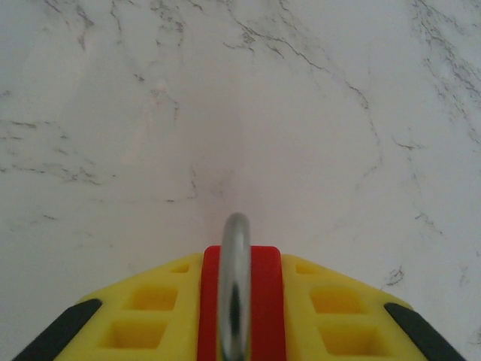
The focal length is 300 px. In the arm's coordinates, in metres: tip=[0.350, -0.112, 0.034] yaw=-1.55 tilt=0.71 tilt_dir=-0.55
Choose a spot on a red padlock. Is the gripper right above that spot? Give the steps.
Red padlock: pixel (263, 301)
Where the gripper would land: (242, 271)
Error right in the picture ≈ -0.004 m
Error up in the picture ≈ -0.002 m
Picture right, in the arm's axes = (cos(yaw), sin(yaw)) = (cos(-1.55), sin(-1.55)) = (0.021, -1.000)
Picture up, in the arm's axes = (-sin(yaw), cos(yaw)) = (1.000, 0.021)
Move = error right × picture right + error up × picture up = -0.004 × (0.021, -1.000) + (-0.002) × (1.000, 0.021) = (-0.002, 0.004) m
New position = tip + move = (0.350, -0.112) + (-0.002, 0.004) = (0.348, -0.108) m
Length of the move = √((-0.002)² + 0.004²) = 0.004 m
Lined up (within 0.02 m)? 0.004 < 0.02, so yes
